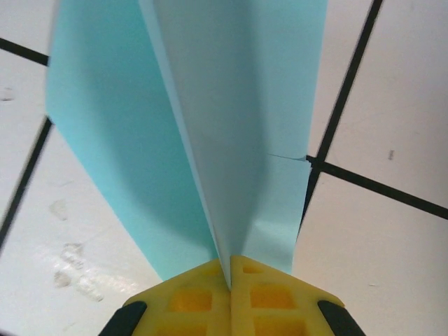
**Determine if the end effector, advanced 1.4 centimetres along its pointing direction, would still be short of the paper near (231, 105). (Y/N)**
Y.

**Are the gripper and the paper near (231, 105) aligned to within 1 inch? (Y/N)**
N.

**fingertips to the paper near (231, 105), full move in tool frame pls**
Right: 0.1 centimetres, up: 4.8 centimetres and forward: 3.5 centimetres.

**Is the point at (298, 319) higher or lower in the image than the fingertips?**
Lower.

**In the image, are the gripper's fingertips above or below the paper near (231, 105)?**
Below.

